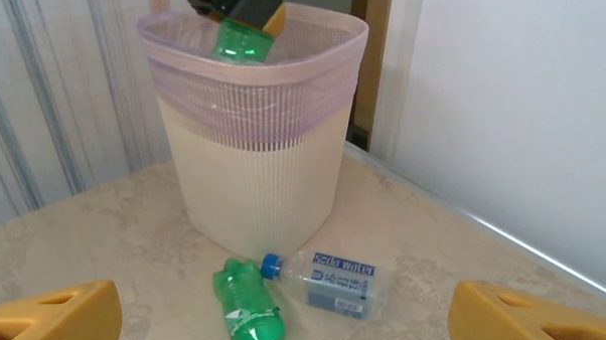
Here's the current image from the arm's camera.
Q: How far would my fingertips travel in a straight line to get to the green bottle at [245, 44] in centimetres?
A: 35.3 centimeters
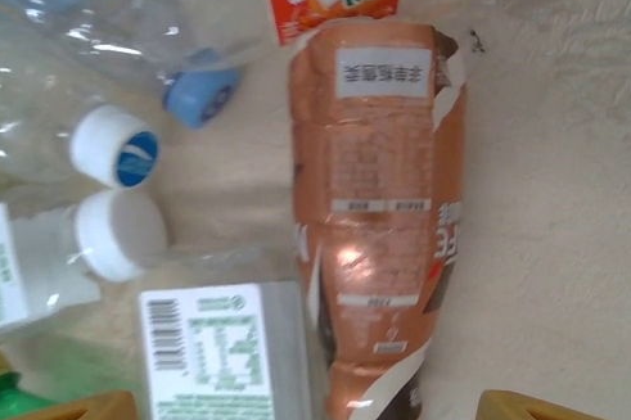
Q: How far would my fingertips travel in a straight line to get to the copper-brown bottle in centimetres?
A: 7.2 centimeters
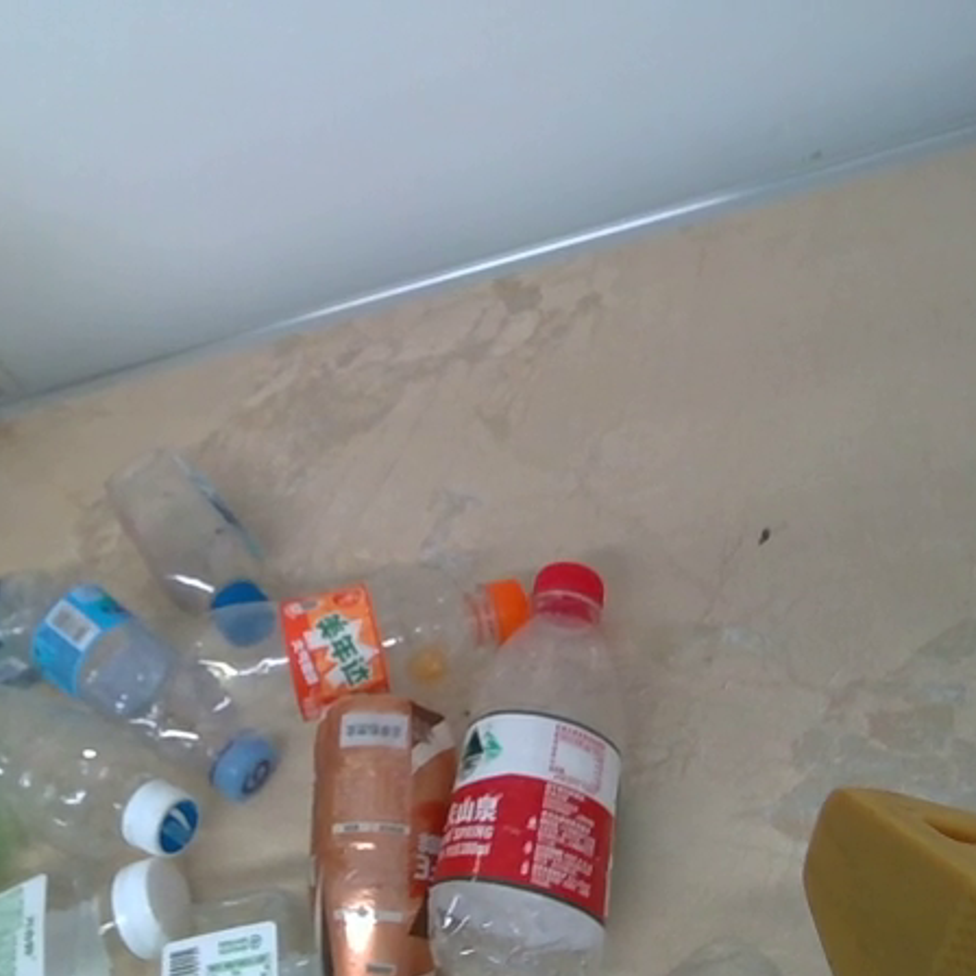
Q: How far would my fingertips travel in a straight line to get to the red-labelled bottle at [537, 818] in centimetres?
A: 22.4 centimeters
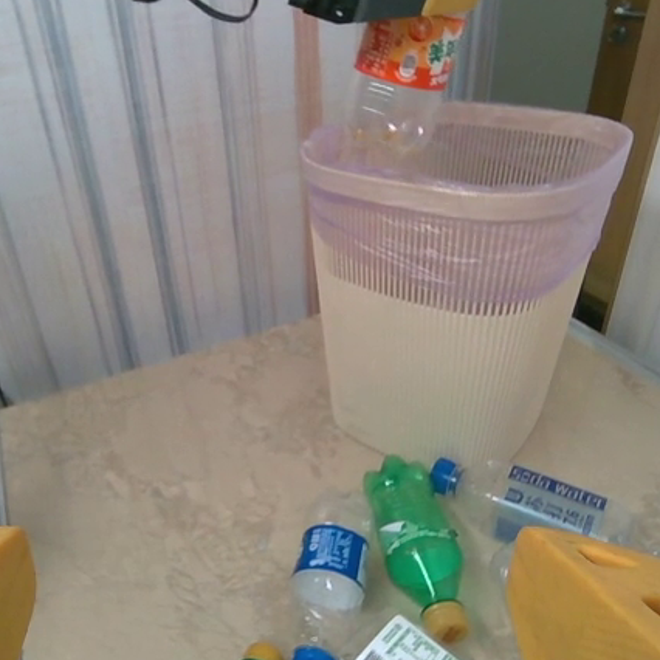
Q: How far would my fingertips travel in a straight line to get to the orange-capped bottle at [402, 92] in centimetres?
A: 36.6 centimeters
